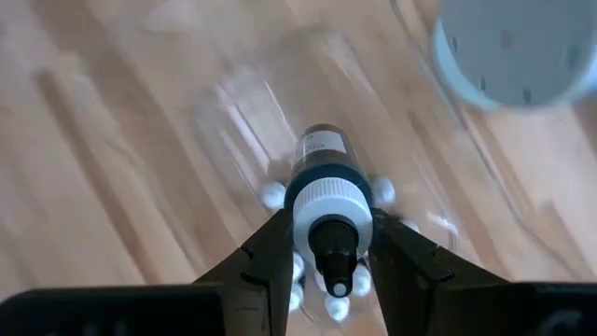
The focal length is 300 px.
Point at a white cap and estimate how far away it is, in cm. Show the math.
Location: (332, 308)
Opposite edges: (326, 308), (349, 308)
Size in pixels = 349 − 326 = 23 px
True size ≈ 1.8 cm
Depth = focal length × true size / size in pixels = 300 × 1.8 / 23 = 23.5 cm
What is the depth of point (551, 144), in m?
0.239
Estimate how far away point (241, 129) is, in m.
0.254
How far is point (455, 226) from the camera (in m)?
0.248
